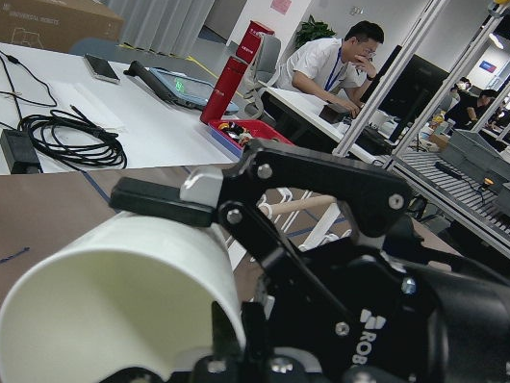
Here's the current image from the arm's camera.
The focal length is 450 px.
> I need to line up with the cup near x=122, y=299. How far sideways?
0.048 m left
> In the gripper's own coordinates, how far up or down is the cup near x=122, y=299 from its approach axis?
0.001 m up
